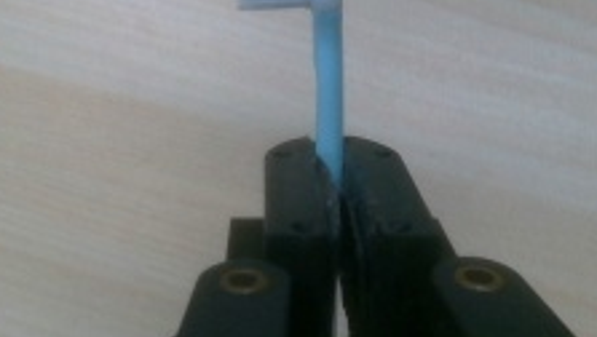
- Distance of the surface at <44, 105> from the lens?
- ~18.6 cm
- Distance of the surface at <499, 311> from the lens?
- ~6.6 cm
- Distance of the surface at <282, 38> from the lens?
- ~17.8 cm
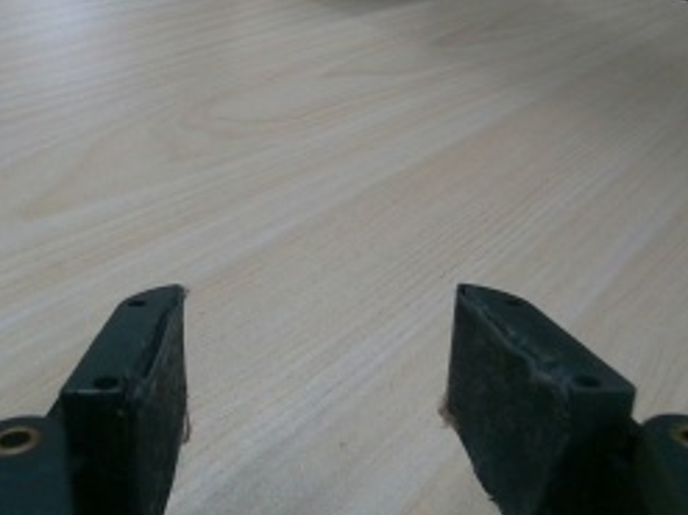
- Distance of the surface at <9, 293> from the lens?
- ~14.3 cm
- Distance of the surface at <65, 310> from the lens?
- ~14.3 cm
- Distance of the surface at <430, 274> from the lens?
- ~19.0 cm
